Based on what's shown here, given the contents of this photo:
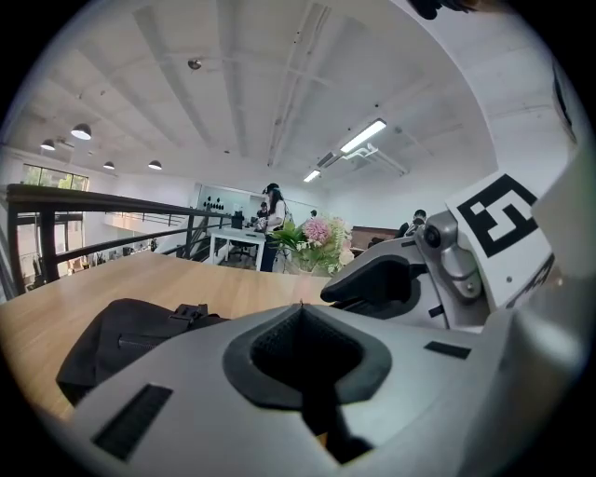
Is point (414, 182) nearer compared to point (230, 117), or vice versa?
point (414, 182)

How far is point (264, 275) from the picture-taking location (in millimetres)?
650

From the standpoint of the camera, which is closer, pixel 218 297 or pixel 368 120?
pixel 218 297

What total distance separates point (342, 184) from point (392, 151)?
2409 mm

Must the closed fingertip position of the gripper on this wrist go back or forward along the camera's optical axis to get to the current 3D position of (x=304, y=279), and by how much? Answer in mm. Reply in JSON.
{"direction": "forward", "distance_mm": 317}

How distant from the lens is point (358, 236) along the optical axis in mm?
3972

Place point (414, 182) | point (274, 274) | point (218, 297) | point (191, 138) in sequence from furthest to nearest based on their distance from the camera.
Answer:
point (191, 138), point (414, 182), point (274, 274), point (218, 297)

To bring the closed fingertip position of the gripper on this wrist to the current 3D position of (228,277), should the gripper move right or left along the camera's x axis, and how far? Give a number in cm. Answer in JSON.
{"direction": "left", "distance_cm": 29.9}

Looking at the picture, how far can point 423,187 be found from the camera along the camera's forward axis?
7.302 feet

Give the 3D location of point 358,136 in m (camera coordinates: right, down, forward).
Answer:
(1.084, -1.802, 2.092)

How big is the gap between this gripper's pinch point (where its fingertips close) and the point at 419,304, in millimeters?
87

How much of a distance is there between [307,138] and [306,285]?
4.05 meters

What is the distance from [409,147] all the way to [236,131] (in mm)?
4476

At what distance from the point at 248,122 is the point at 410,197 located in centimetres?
437.4

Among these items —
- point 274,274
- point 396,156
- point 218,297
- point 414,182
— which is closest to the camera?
point 218,297

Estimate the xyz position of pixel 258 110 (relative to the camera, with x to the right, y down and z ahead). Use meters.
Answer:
(-0.933, -2.939, 2.539)

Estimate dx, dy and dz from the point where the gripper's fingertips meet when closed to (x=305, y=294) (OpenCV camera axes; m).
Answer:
(0.015, 0.133, 0.317)

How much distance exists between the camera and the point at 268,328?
0.07m

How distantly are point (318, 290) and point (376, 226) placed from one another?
3.44 m

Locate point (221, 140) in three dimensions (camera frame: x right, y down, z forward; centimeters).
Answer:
(-261.7, -326.7, 383.9)

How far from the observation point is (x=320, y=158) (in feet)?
13.81

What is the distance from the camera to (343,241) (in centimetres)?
33.3

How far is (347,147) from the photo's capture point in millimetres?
2512

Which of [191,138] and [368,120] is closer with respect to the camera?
[368,120]

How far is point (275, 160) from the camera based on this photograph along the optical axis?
4.69 meters

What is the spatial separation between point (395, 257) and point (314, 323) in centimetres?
9.4

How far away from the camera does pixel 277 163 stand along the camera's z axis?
5.10m
